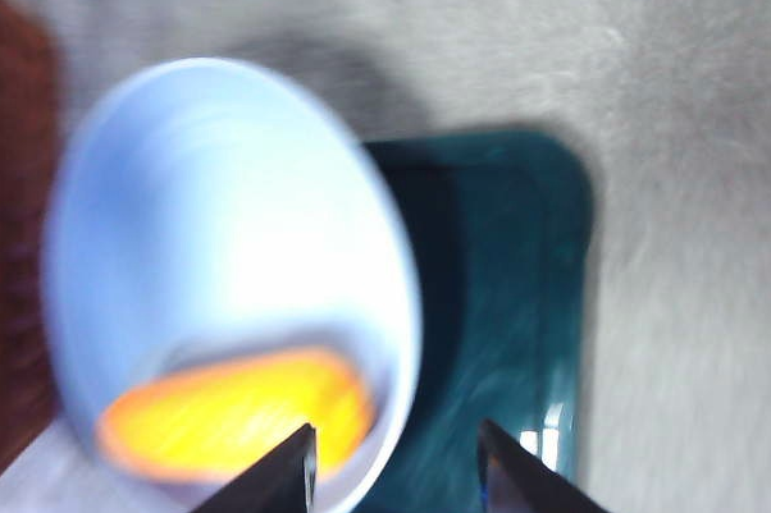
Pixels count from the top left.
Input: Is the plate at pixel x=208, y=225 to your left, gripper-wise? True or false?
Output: True
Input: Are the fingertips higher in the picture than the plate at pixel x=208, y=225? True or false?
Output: False.
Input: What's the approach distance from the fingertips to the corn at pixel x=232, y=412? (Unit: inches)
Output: Close to 3in.
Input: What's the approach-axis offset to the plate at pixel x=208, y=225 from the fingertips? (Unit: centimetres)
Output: 15cm forward.
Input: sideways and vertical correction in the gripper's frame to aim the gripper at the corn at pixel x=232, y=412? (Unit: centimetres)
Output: You'd move 6cm to the left and 4cm down.
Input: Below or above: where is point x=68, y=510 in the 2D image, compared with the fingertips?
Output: Point x=68, y=510 appears below the fingertips in the 2D image.
